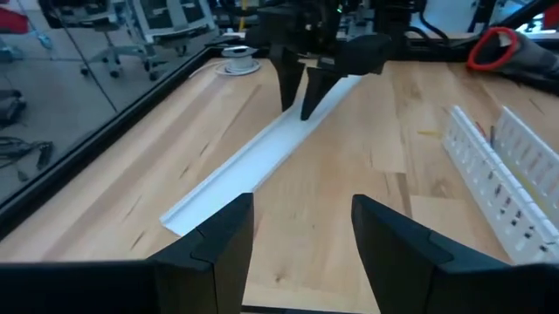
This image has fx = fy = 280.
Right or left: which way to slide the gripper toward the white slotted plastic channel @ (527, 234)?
right
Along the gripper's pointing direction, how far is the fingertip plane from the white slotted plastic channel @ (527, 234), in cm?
7.4 centimetres
